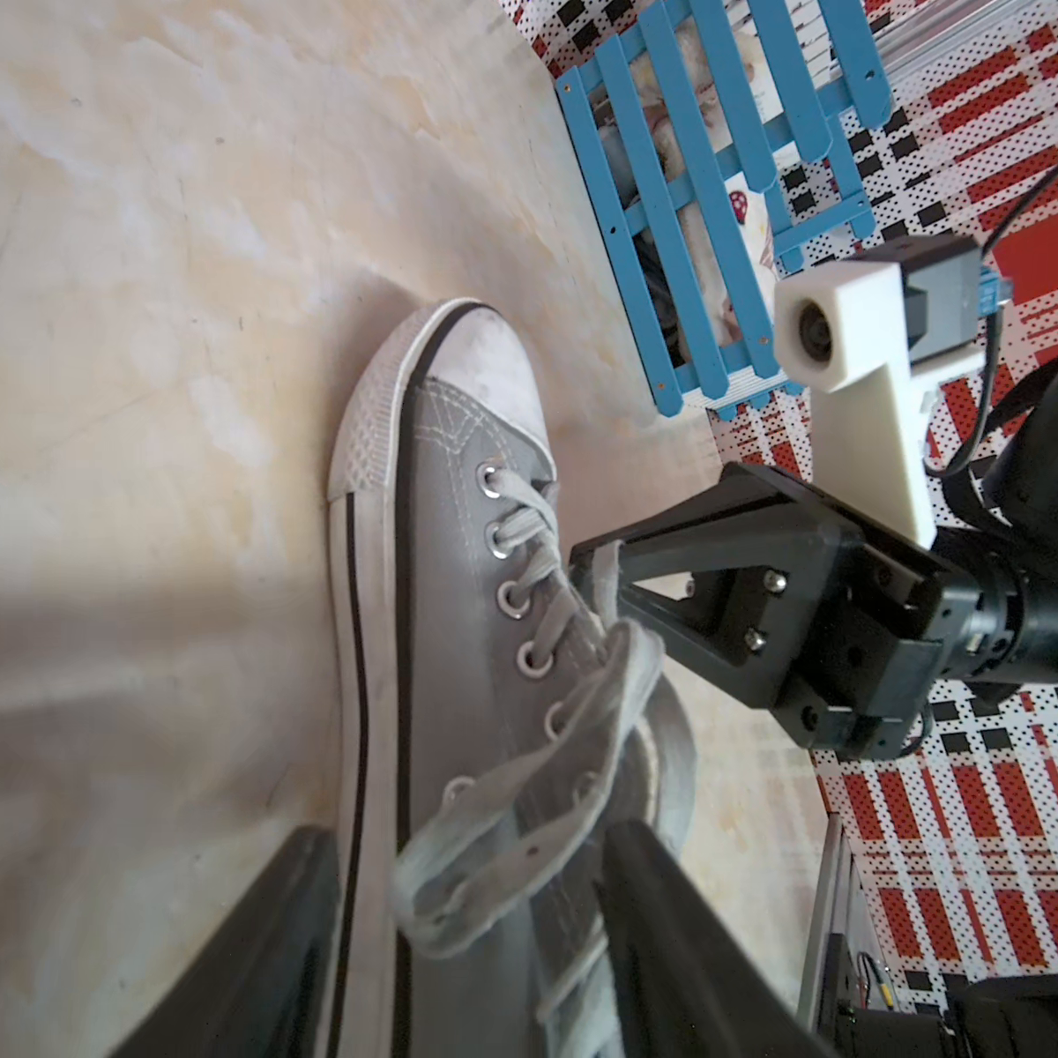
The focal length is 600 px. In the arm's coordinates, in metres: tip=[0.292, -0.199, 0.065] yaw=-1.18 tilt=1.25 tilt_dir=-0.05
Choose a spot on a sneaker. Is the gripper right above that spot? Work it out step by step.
Sneaker: pixel (517, 736)
Spot straight below the gripper: (256, 874)
Offset right in the image ≈ 0.032 m
Offset up in the image ≈ 0.026 m
Image right, in the arm's axes = (cos(yaw), sin(yaw)) = (cos(-1.18), sin(-1.18)) = (0.381, -0.925)
Image up, in the arm's axes = (-sin(yaw), cos(yaw)) = (0.925, 0.381)
Move = offset right × image right + offset up × image up = 0.032 × (0.381, -0.925) + 0.026 × (0.925, 0.381) = (0.036, -0.020) m
Target = tip + move = (0.292, -0.199) + (0.036, -0.020) = (0.328, -0.219) m
Length of the move = √(0.036² + (-0.020)²) = 0.041 m
Lined up (within 0.02 m)? 0.041 ≥ 0.02, so no
